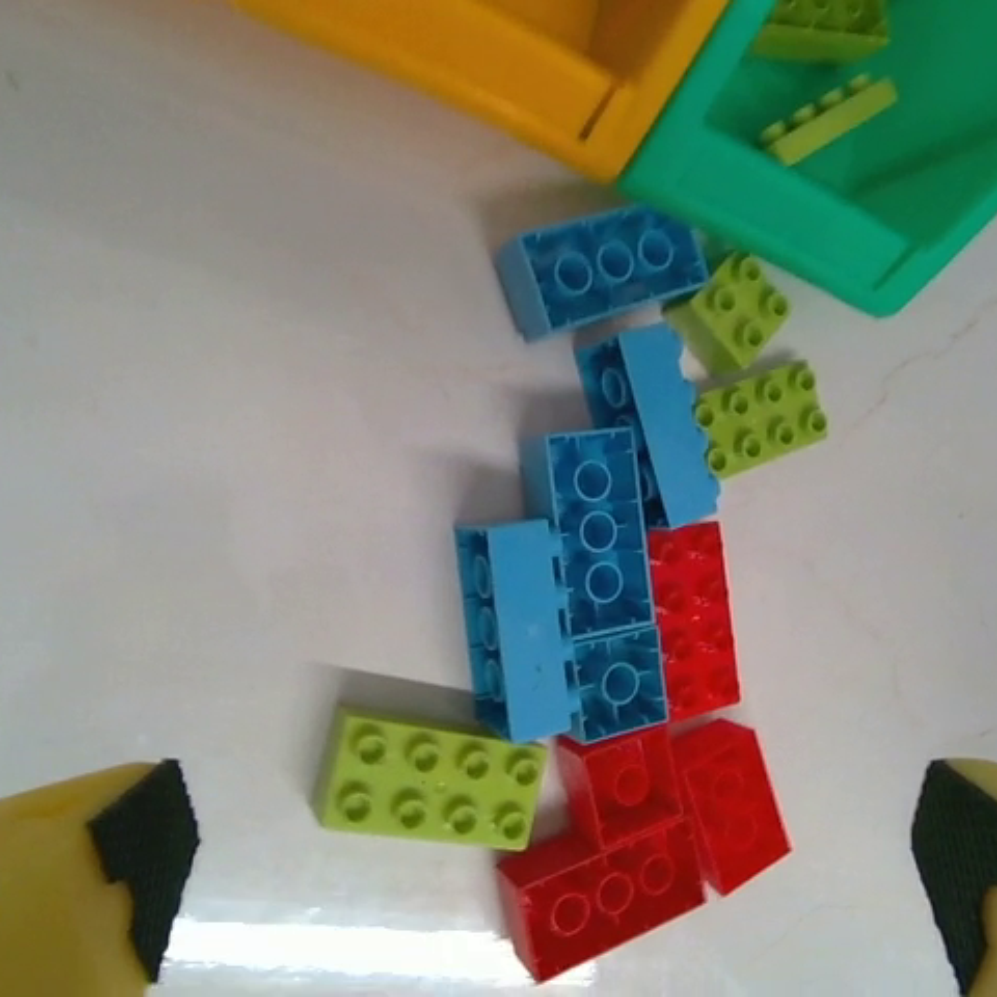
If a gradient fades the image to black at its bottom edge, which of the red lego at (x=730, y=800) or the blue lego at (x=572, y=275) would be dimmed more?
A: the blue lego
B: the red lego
B: the red lego
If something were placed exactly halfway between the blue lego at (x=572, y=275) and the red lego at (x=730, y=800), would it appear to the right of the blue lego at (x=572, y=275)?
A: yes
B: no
A: yes
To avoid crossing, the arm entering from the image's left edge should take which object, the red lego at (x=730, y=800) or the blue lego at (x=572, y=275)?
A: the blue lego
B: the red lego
A: the blue lego
